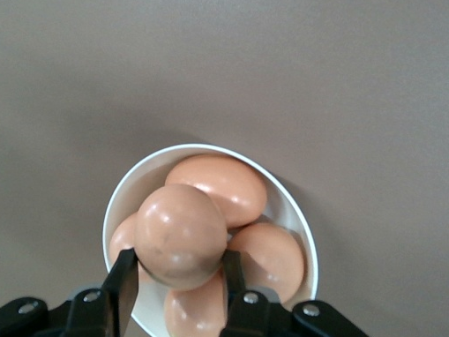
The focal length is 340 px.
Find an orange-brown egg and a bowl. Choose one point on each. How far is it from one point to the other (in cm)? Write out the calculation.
Orange-brown egg: pixel (273, 257), depth ≈ 16.7 cm
Bowl: pixel (145, 177), depth ≈ 19.9 cm
Gap in the image plane ≈ 7.7 cm
Depth gap = 19.9 - 16.7 = 3.2 cm
Straight-line distance = √(gap in the image plane² + depth gap²) = √(7.7² + 3.2²) = 8.3 cm
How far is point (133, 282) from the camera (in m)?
0.150
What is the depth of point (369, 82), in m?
0.183
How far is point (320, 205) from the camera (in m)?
0.200
